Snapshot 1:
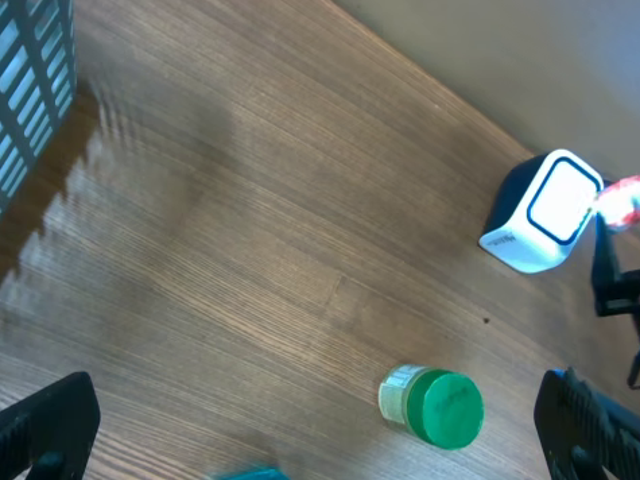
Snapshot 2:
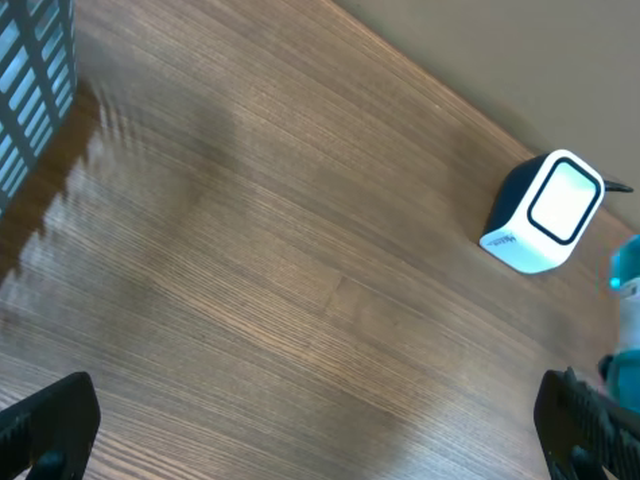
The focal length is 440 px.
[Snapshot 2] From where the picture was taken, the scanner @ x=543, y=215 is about 0.48 m away.
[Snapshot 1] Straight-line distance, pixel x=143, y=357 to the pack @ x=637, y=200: 0.45 m.
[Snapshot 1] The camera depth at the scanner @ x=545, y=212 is 0.48 m.
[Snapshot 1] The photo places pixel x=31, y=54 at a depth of 0.25 m.
